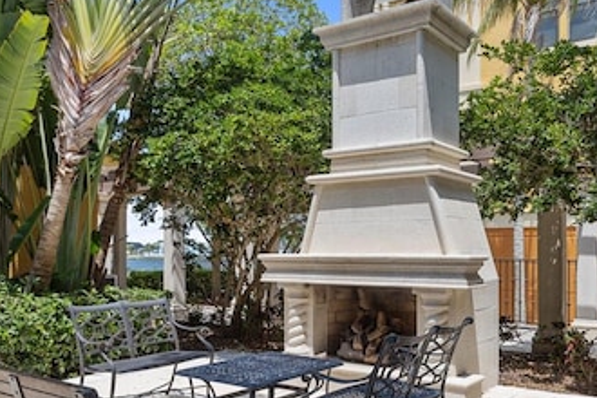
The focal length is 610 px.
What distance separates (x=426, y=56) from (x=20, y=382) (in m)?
5.44

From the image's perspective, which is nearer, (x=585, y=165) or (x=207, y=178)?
(x=585, y=165)

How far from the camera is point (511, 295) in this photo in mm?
15427

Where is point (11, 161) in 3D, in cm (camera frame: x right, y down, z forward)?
(-438, -55, 929)

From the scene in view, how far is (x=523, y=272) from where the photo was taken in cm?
1522

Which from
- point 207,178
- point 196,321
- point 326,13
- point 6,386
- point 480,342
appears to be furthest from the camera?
point 326,13

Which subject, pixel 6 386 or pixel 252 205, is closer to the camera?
pixel 6 386

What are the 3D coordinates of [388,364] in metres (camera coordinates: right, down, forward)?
(0.66, 1.23, 4.41)

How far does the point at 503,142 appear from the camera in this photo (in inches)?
327

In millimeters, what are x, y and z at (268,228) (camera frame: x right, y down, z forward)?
(-525, 543, 10649)

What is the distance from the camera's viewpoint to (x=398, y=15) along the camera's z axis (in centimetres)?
714

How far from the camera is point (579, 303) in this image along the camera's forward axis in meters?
14.0

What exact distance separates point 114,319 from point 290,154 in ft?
11.7

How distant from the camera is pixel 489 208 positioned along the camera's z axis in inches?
349

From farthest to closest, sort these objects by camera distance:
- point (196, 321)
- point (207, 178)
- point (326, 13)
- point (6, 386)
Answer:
point (326, 13) > point (196, 321) > point (207, 178) > point (6, 386)

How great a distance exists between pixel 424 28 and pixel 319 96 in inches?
138

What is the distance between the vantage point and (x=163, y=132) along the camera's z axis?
411 inches

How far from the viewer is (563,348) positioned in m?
9.10

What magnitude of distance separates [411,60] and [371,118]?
806mm

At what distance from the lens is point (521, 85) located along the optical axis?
344 inches

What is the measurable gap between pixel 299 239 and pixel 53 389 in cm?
879

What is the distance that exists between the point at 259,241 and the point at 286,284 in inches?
125

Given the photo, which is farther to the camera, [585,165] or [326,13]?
[326,13]
